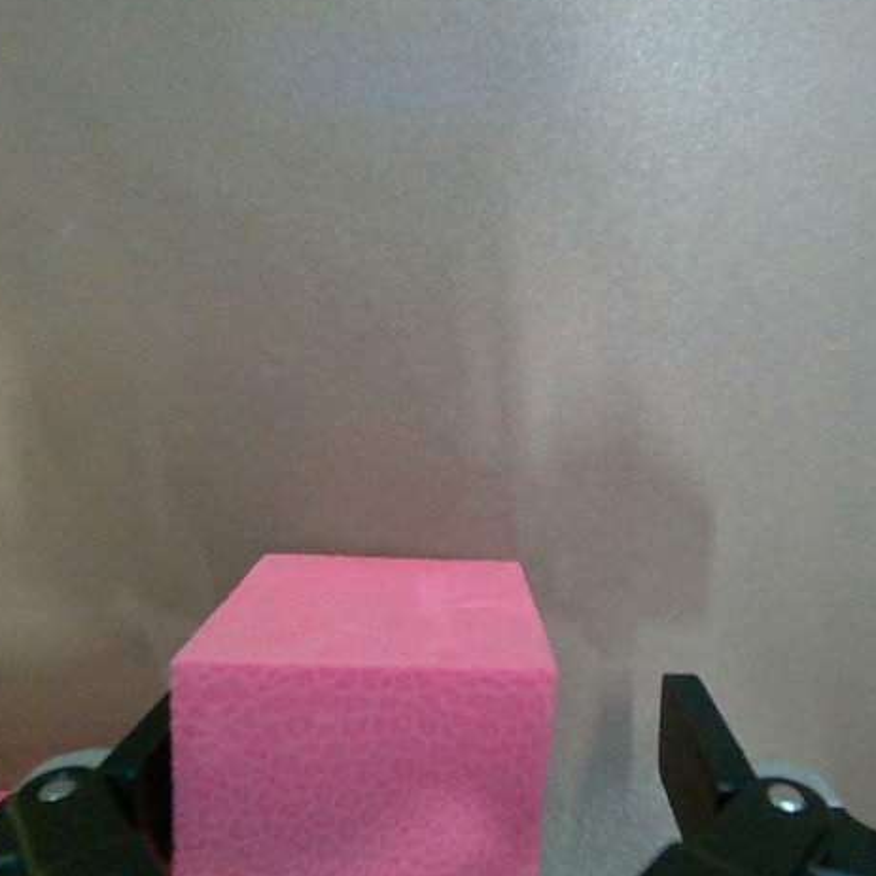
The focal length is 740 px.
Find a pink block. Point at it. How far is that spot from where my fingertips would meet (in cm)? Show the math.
Where the fingertips would meet: pixel (446, 711), depth ≈ 16.4 cm
Pink block: pixel (362, 700), depth ≈ 11.2 cm
Ahead = object depth − fingertip depth = 11.2 − 16.4 = -5.2 cm
Right of the fingertips ≈ -1.0 cm
Down from the fingertips ≈ -2.1 cm
Total distance = √(ahead² + right² + down²) = √((-5.2)² + (-1.0)² + (-2.1)²) = 5.7 cm
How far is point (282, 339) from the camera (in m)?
0.167
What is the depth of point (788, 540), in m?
0.170
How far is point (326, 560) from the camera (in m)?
0.168
